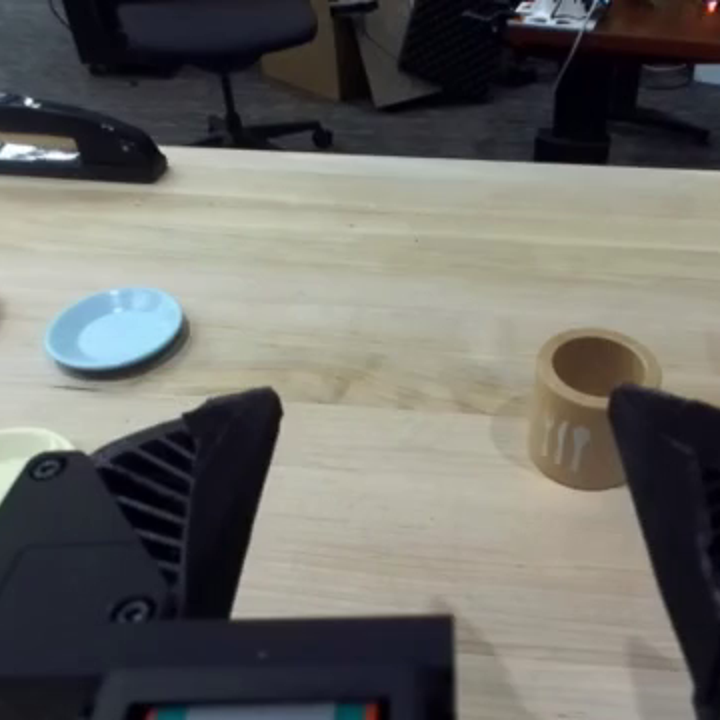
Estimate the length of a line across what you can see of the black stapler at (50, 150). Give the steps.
Physical span ≈ 6.1 cm
Edge pixels: (48, 177), (55, 102)
Span in pixels = √((55 − 48)² + (177 − 102)²) = 75 px
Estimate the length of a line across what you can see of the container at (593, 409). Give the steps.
Physical span ≈ 7.9 cm
Edge pixels: (558, 481), (613, 331)
Span in pixels = √((613 − 558)² + (481 − 331)²) = 160 px
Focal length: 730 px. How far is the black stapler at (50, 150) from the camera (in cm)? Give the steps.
Distance = focal length × physical span ÷ span in pixels = 730 × 6.1 ÷ 75 = 59.4 cm
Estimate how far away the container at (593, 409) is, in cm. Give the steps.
Distance = focal length × physical span ÷ span in pixels = 730 × 7.9 ÷ 160 = 36.0 cm
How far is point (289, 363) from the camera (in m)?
0.434
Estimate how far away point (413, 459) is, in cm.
37.7
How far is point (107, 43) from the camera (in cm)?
324.4
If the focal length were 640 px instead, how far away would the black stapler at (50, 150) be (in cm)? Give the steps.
Distance = focal length × physical span ÷ span in pixels = 640 × 6.1 ÷ 75 = 52.1 cm
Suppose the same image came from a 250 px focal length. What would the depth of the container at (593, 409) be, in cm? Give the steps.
Distance = focal length × physical span ÷ span in pixels = 250 × 7.9 ÷ 160 = 12.3 cm
